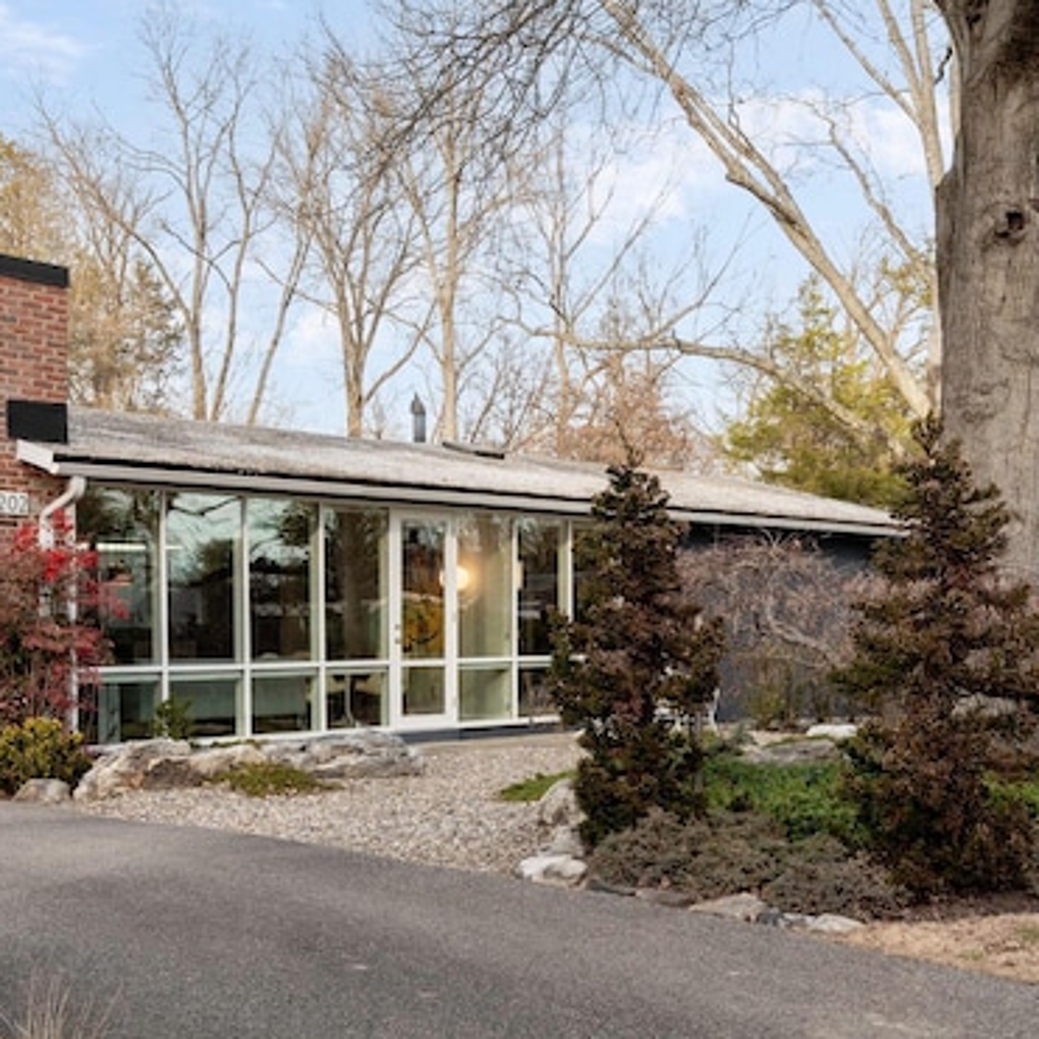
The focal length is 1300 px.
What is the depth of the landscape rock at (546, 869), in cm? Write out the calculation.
Opposite edges: (516, 866), (586, 871)
Physical size ≈ 38.4 cm
Size in pixels = sqrt((586 - 516)^2 + (871 - 866)^2) = 70 px
Distance = focal length * physical size / size in pixels = 1300 * 38.4 / 70 = 713.1 cm
